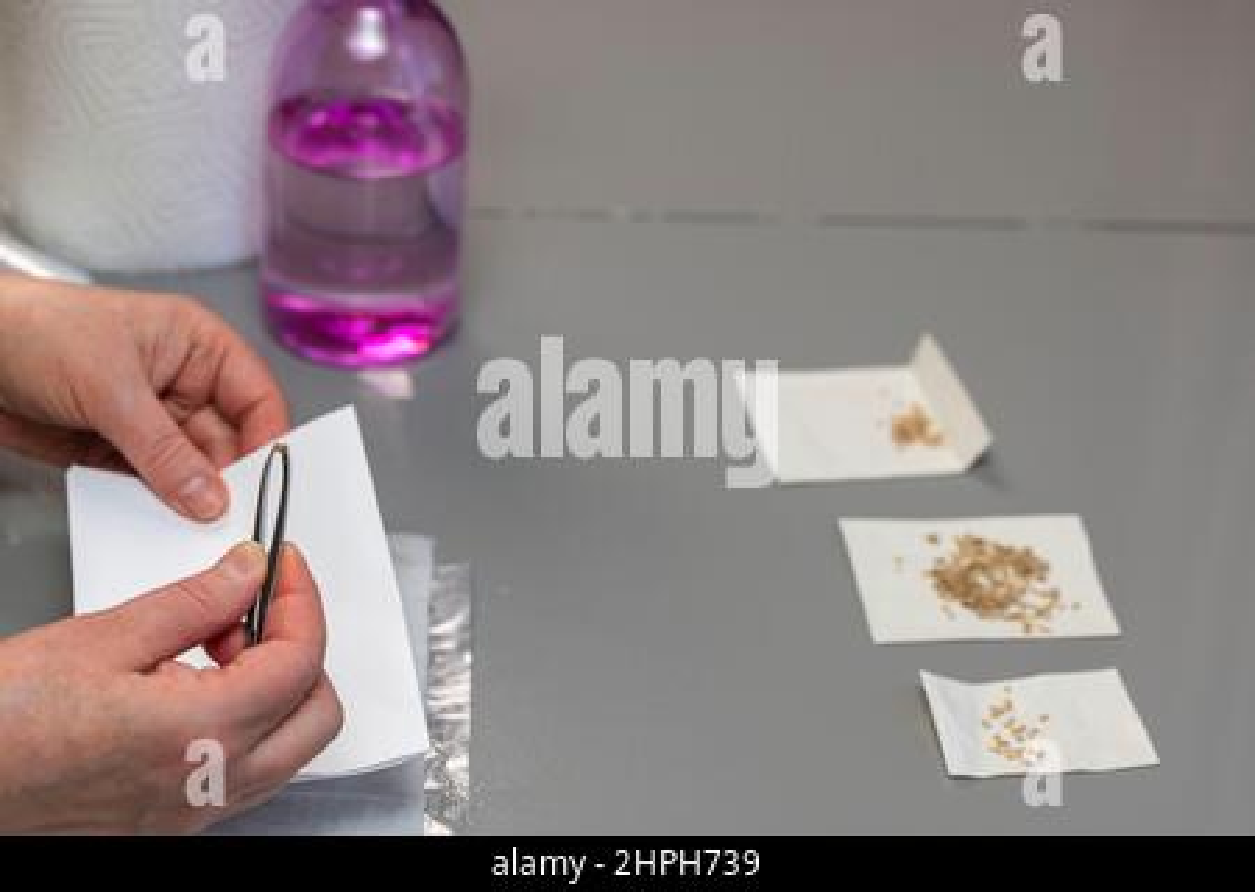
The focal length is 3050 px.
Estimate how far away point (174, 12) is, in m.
1.394
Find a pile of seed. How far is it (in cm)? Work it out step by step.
Position in the image: (997, 583)
Opposite edges: (930, 542), (1061, 609)
Span in pixels = √((1061 - 930)² + (609 - 542)²) = 147 px
True span ≈ 6.4 cm
Depth = focal length · true span / span in pixels = 3050 · 6.4 / 147 = 132.8 cm
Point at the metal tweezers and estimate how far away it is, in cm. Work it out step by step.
Position in the image: (269, 539)
Opposite edges: (257, 642), (280, 444)
Span in pixels = √((280 - 257)² + (642 - 444)²) = 199 px
True span ≈ 8.2 cm
Depth = focal length · true span / span in pixels = 3050 · 8.2 / 199 = 125.7 cm
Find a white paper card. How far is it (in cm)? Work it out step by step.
Position in the image: (324, 539)
Opposite edges: (71, 469), (422, 701)
Span in pixels = √((422 - 71)² + (701 - 469)²) = 421 px
True span ≈ 17.3 cm
Depth = focal length · true span / span in pixels = 3050 · 17.3 / 421 = 125.3 cm
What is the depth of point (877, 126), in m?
1.643
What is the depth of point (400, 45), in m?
1.439
